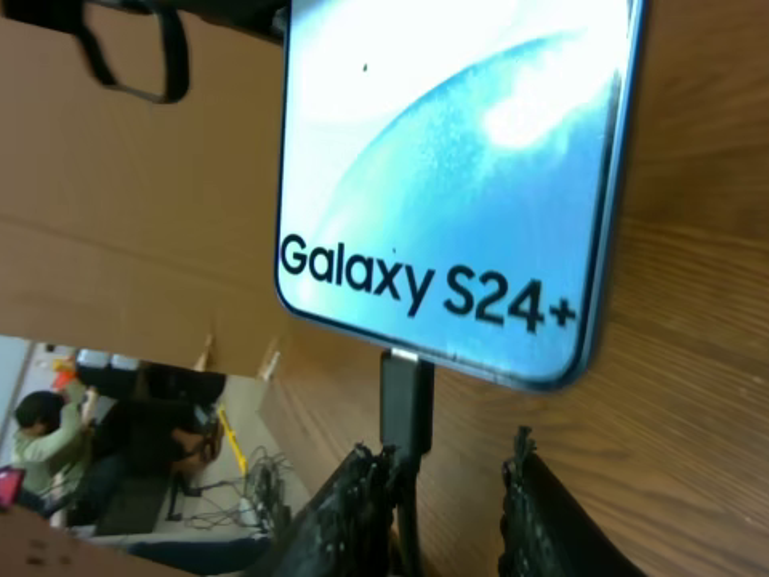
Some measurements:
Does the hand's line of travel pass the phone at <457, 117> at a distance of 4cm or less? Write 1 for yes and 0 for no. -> 0
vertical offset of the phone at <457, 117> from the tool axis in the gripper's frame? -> up: 6.0cm
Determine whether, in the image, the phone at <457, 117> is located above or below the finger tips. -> above
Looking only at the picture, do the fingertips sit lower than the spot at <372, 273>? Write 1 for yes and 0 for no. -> 1
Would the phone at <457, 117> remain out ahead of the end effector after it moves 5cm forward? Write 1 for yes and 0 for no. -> 0
